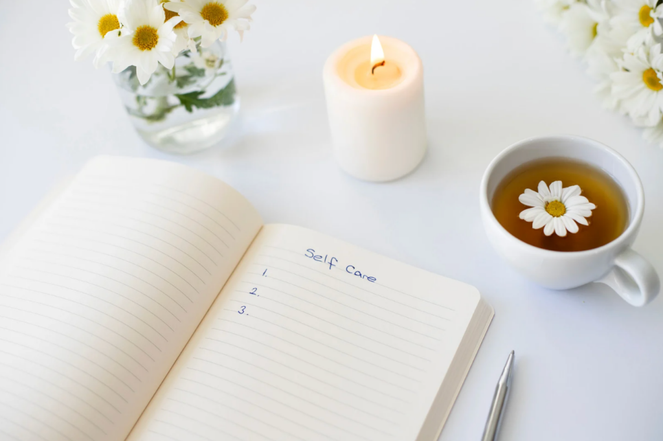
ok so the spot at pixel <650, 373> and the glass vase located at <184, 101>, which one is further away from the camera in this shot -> the glass vase located at <184, 101>
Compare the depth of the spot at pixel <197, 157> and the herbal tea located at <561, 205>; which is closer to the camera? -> the herbal tea located at <561, 205>
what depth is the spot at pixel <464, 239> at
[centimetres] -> 56.5 centimetres
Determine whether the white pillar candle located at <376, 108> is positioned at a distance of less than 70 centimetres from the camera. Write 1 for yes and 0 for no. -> 1
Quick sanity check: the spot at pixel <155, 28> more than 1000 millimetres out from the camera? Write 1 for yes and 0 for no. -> 0
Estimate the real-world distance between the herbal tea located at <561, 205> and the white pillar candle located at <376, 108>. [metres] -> 0.123 metres
